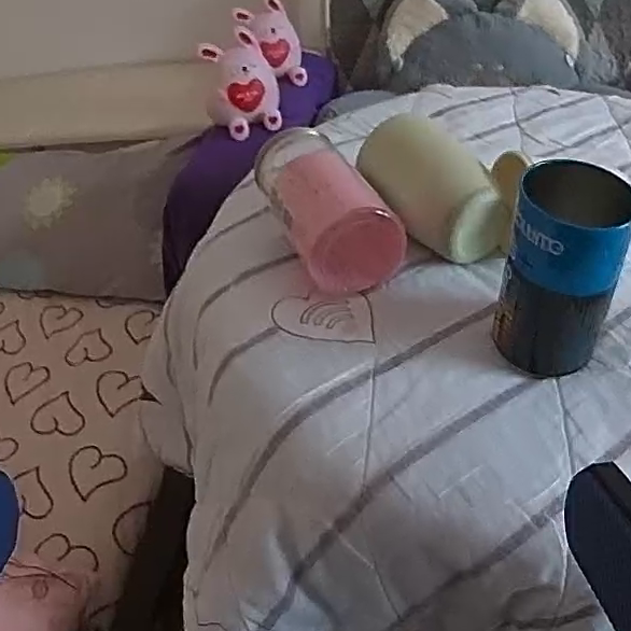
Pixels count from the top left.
Operator: Told to pick the object farther left in the photo, which should the robot choose: the pale green cup seen at (436, 185) or the pink cup seen at (334, 225)?
Robot: the pink cup
Operator: If the image were rotated by four quarter turns, would the blue cup seen at (564, 268) sit on the right or left?
Robot: right
Operator: Pushing the pale green cup seen at (436, 185) in a straight line until it touches the pink cup seen at (334, 225): which way does the pale green cup seen at (436, 185) travel in the camera's view, left or right?
Robot: left
